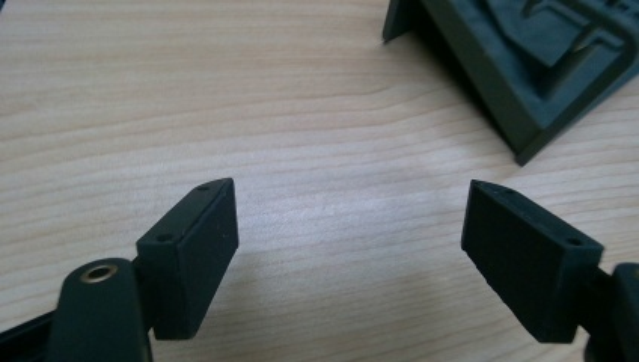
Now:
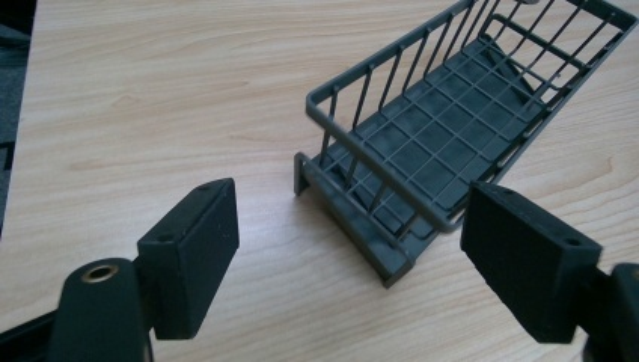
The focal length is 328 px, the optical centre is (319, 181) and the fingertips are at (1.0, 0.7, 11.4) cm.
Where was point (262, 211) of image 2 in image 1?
[335, 55]
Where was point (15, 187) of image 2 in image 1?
out of view
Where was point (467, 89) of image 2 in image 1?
out of view
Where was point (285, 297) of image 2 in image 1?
[367, 159]
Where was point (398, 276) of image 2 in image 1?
[548, 137]
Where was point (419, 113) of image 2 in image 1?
out of view
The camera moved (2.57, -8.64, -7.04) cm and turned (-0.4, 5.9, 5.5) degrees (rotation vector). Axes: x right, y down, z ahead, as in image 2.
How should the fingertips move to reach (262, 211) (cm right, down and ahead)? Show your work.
Same point in image 1: (335, 55)
Lens distortion: small
Without the rotation = (335, 55) rotated by (0.4, -5.9, -5.5) degrees = (289, 53)
Disparity in y = 53 - 211 = -158 px
Pixels from centre = 53 - 181 = -128 px
Depth = (focal length * move down - pixels from centre * move ahead) / disparity = (328 * (-8.64) - (-128) * (-7.04)) / (-158) = (-2833.92 - 901.12) / (-158) = -3735.04 / (-158) = 23.6 cm
Right of the camera = (x - centre x) * depth / focal length = (262 - 319) * 23.6 / 328 = -4.1 cm
Down from the camera = (y - centre y) * depth / focal length = (211 - 181) * 23.6 / 328 = 2.2 cm
Offset = (right, down, depth) - fingertips = (-4.1, 2.2, 23.6) - (1.0, 0.7, 11.4) = (-5.1, 1.5, 12.2) cm
Would closing now pinch that exact spot? no
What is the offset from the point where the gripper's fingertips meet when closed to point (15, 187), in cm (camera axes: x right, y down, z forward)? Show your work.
Same point in image 1: out of view, so can't triangulate
Depth ≈ 22.2 cm
Right of the camera ≈ -20.8 cm
Down from the camera ≈ 0.4 cm
Offset = (right, down, depth) - fingertips = (-20.8, 0.4, 22.2) - (1.0, 0.7, 11.4) = (-21.8, -0.3, 10.8) cm
Would closing now pinch that exact spot? no
